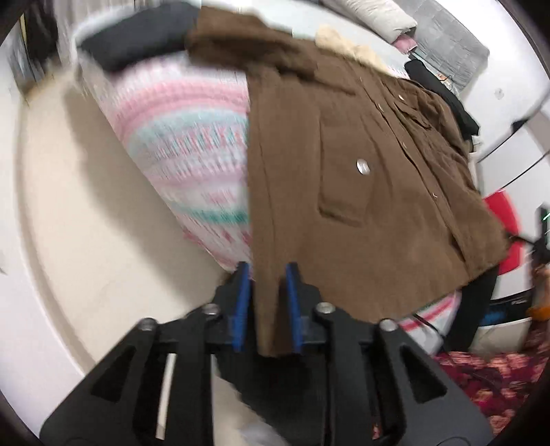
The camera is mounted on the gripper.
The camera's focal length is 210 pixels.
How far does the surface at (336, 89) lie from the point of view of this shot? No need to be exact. Along the camera's viewing axis, the surface at (336, 89) is 31 centimeters out.
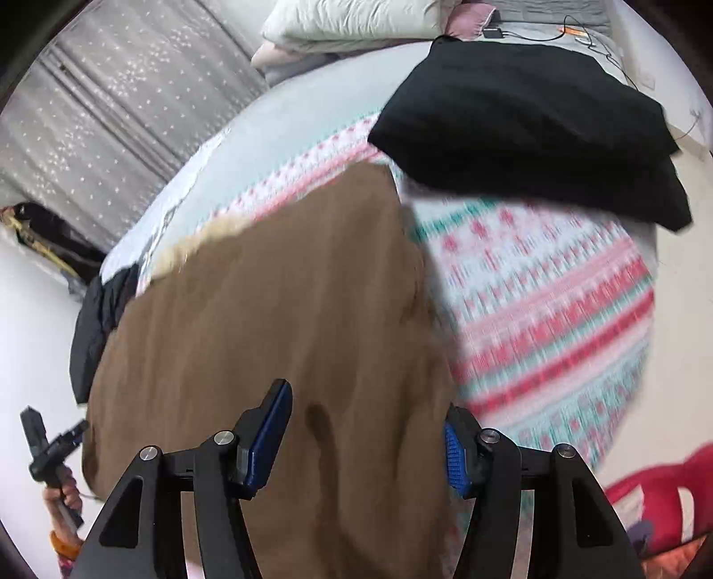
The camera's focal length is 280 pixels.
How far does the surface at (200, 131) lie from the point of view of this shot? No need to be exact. Along the camera's viewing axis, the surface at (200, 131) is 170 centimeters out.
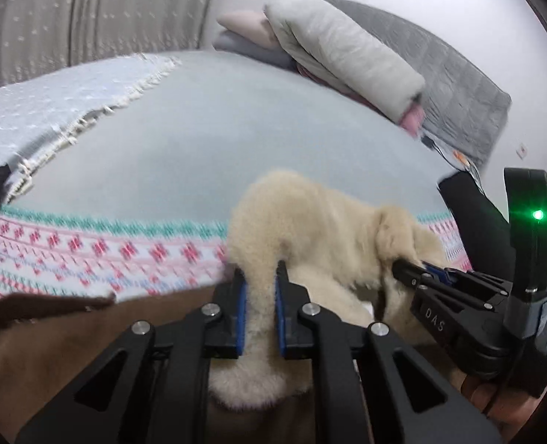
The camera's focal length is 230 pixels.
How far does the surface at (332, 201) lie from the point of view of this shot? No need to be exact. Along the camera's viewing axis, the surface at (332, 201) is 19 centimeters out.
